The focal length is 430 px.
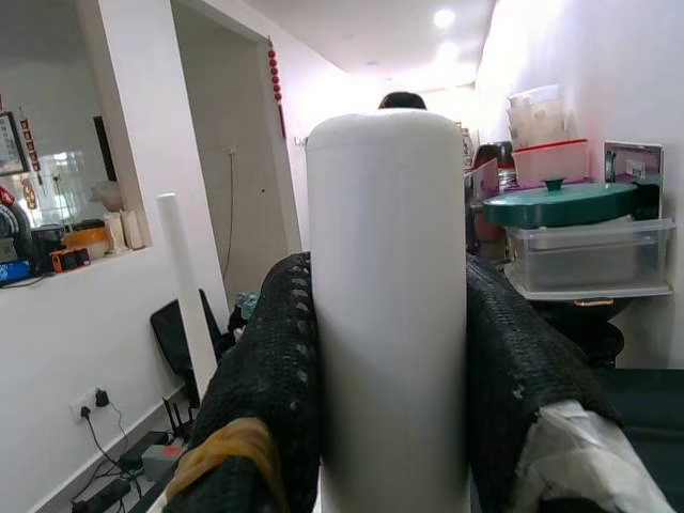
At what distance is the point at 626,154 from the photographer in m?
0.94

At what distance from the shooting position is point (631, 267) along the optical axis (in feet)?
2.71

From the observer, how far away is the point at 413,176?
0.07 m

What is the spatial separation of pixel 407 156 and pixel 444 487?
0.06 meters

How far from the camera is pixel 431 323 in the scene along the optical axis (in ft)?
0.22

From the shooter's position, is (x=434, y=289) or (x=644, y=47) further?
(x=644, y=47)

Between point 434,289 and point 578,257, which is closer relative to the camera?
point 434,289

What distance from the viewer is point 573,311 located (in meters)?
0.87

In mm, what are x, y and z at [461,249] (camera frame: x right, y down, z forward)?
(20, 0, 72)

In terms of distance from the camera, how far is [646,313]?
33.99 inches

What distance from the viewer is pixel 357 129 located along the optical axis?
0.216 feet

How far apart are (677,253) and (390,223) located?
0.96m

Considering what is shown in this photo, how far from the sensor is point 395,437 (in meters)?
0.07

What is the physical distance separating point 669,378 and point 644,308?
0.451ft

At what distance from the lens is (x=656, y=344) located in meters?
0.85

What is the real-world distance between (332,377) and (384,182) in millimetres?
33

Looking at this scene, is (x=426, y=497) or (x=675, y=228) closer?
(x=426, y=497)

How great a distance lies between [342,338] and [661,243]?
969 mm

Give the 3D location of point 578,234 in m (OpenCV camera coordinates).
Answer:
(0.475, -0.035, 0.850)

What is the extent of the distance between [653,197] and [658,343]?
0.959 ft

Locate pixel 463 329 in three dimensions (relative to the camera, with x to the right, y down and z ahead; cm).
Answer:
(2.1, 1.3, 7.2)
